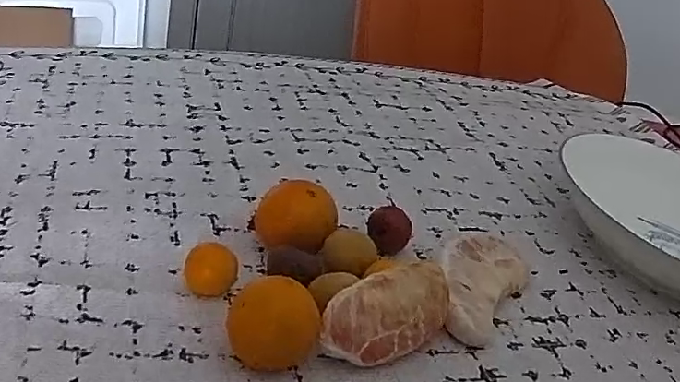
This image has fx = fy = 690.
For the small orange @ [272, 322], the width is four centimetres.
